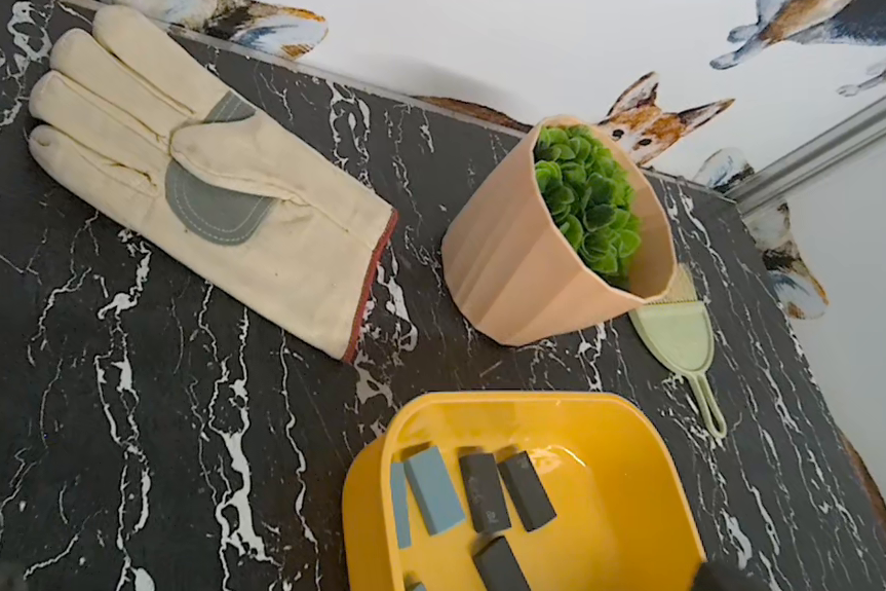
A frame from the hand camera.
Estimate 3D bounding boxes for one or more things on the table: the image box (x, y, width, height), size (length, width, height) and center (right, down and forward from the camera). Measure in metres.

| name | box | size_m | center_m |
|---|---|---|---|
| white work glove | [29, 6, 366, 356] | [0.239, 0.119, 0.019] | [-0.143, -0.072, 0.428] |

